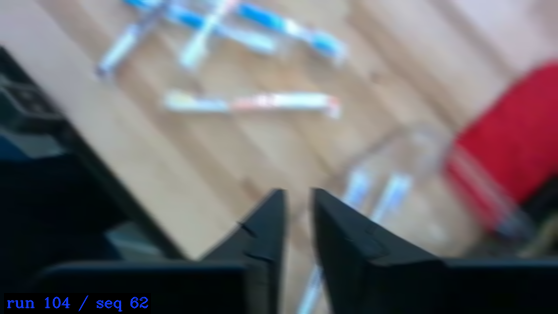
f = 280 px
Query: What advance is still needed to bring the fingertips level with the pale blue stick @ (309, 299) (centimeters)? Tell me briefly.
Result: Around 13.1 cm forward.
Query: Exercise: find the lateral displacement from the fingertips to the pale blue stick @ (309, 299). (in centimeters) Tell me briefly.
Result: Something like 2.3 cm right.
